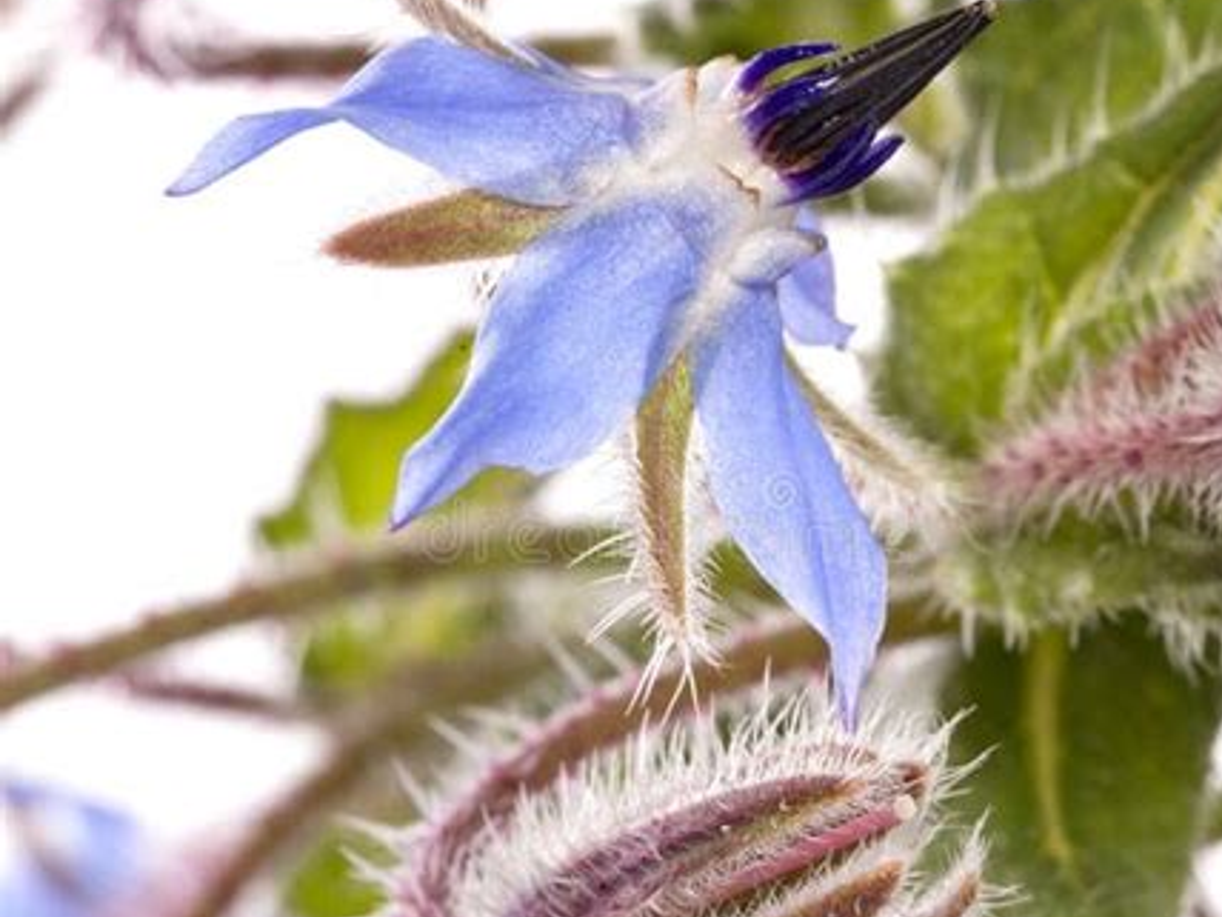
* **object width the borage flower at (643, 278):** 2.0 cm.
